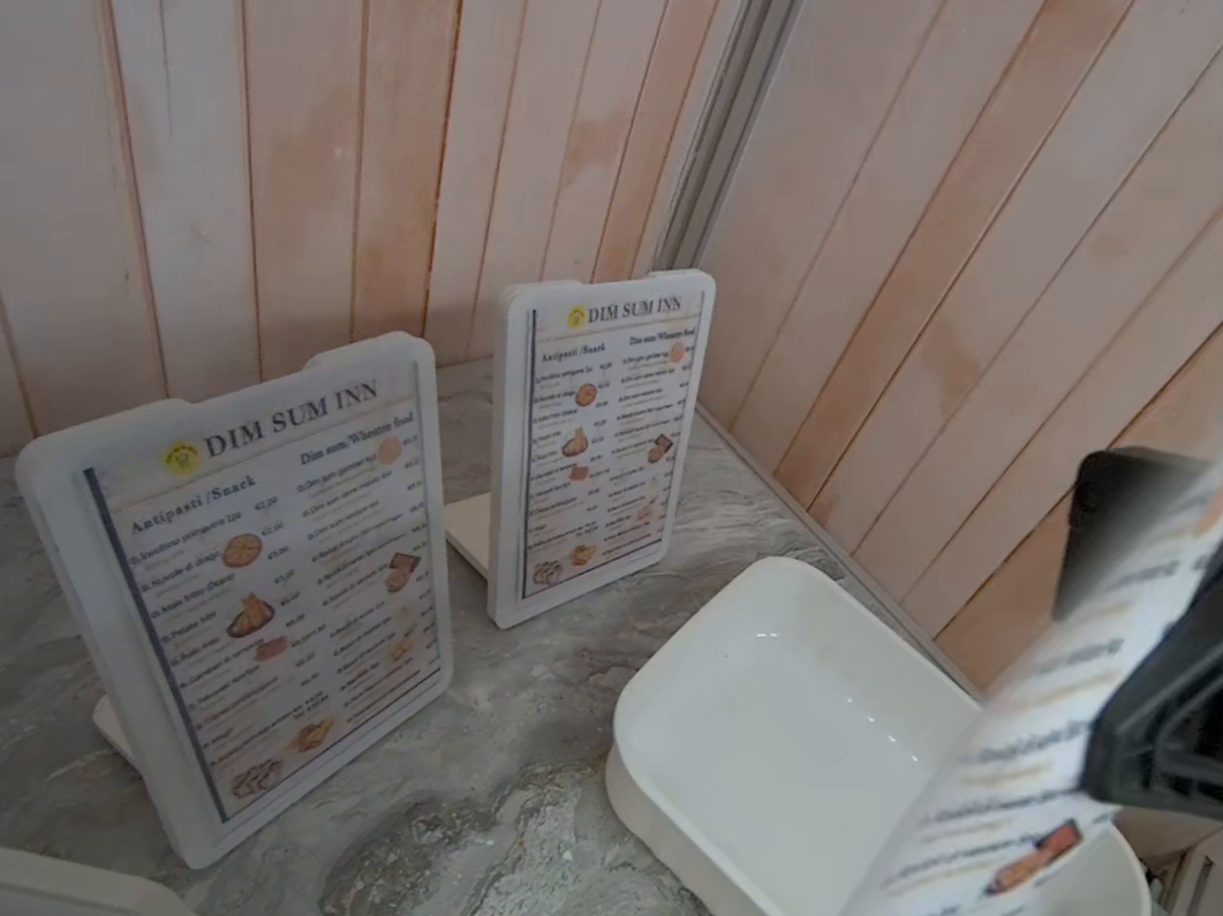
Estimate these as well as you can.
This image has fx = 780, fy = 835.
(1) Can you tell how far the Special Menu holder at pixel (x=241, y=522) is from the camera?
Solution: Approx. 12.6 inches
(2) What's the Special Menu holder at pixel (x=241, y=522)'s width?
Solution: Approx. 6.3 inches
